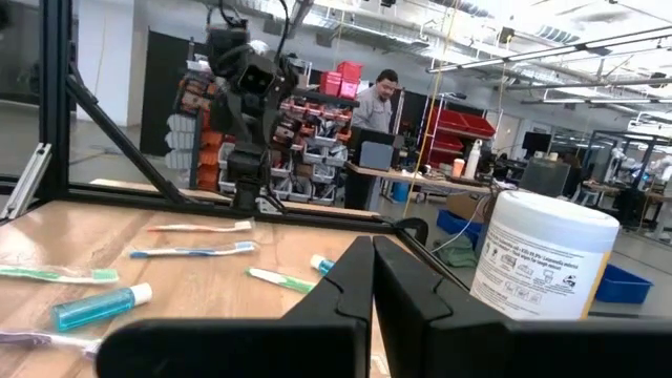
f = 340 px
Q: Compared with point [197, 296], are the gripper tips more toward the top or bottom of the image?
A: The gripper tips are closer to the top edge than point [197, 296].
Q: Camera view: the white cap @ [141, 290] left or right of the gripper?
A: I'd say left.
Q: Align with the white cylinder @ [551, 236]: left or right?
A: Right for the white cylinder @ [551, 236].
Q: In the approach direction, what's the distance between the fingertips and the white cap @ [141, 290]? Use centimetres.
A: I'd say 23 cm.
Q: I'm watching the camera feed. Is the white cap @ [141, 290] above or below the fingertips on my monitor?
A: The white cap @ [141, 290] appears below the fingertips in the photo.
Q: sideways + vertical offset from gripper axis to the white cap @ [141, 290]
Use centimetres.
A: The alignment correction needed for the white cap @ [141, 290] in the tool frame is 24 cm to the left and 19 cm down.
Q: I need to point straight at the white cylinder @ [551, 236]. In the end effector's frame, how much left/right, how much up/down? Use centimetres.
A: It's 18 cm to the right and 9 cm down.
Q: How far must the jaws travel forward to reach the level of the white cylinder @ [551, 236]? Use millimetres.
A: Around 171 mm to go.
